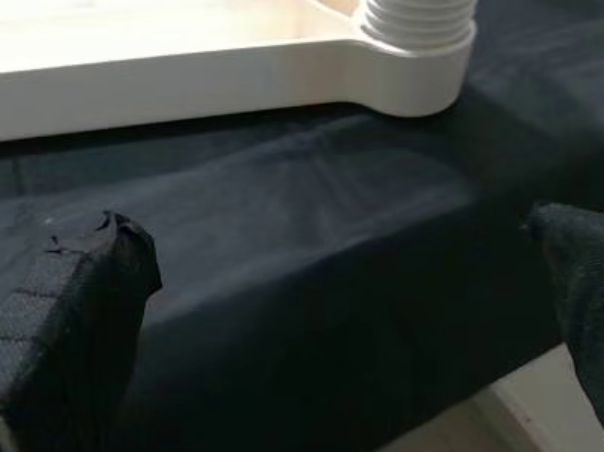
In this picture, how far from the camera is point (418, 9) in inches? 9 inches
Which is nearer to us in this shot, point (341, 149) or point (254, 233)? Point (254, 233)
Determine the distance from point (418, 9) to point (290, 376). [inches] 6 inches
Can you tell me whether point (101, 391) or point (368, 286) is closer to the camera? Point (101, 391)
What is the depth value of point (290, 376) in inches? 9 inches
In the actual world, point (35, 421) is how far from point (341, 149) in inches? 8 inches
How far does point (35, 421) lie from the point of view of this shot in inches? 3 inches
